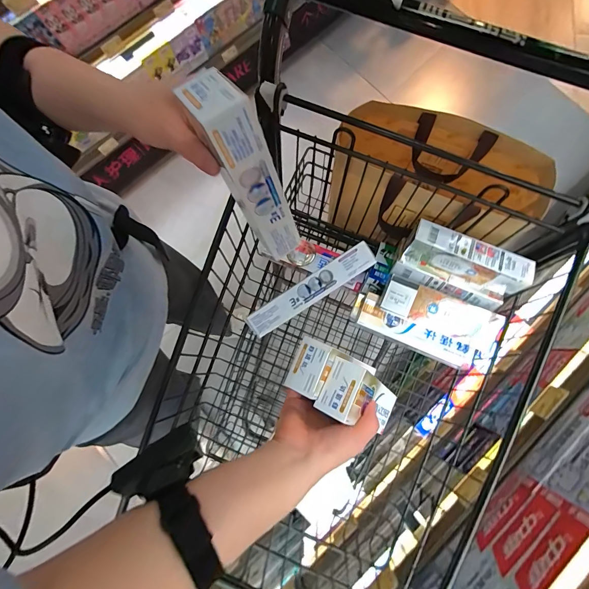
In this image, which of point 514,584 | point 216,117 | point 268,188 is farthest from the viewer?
point 514,584

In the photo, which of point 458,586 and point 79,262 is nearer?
point 79,262

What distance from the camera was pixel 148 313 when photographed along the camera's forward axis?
1.570ft

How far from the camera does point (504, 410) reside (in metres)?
0.693

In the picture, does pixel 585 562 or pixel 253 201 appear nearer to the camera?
pixel 253 201

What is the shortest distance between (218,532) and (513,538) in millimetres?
429

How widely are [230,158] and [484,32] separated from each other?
0.970ft

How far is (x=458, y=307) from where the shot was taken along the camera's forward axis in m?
0.465

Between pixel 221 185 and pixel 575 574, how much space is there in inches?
54.28

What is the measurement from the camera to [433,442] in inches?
35.22

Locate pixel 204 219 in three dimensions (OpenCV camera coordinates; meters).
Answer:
(-0.392, -0.341, 1.435)

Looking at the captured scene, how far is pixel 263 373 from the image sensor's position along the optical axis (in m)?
1.038

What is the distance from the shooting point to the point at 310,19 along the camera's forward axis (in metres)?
1.425

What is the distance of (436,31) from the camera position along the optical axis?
0.309 m

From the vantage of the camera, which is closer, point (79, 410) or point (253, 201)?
point (253, 201)

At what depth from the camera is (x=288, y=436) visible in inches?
12.86

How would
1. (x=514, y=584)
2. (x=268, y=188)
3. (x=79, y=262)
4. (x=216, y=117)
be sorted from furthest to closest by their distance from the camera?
(x=514, y=584), (x=79, y=262), (x=268, y=188), (x=216, y=117)

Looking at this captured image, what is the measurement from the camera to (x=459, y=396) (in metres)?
0.858

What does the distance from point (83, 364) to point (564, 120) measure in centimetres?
211.6

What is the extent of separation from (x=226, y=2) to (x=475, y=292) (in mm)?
1359

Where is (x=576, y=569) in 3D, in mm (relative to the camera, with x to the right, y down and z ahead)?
(302, 291, 349)

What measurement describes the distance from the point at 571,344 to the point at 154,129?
2.869ft

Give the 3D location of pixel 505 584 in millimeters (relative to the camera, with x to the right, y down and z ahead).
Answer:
(264, 357, 415)
